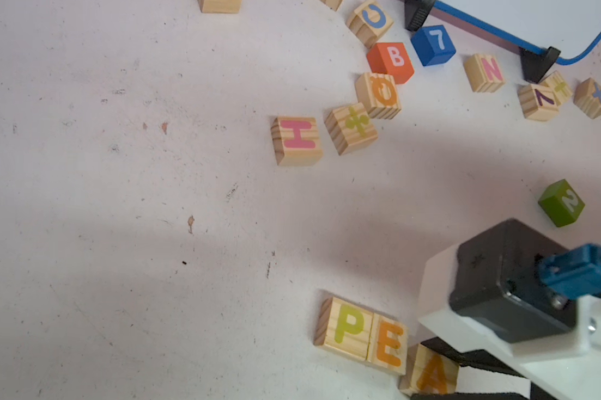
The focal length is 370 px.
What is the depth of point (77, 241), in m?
0.20
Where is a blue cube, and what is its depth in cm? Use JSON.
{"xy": [431, 43], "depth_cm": 32.5}
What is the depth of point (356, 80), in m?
0.30
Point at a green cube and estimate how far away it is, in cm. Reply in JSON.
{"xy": [562, 204], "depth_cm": 32.5}
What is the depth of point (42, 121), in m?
0.21
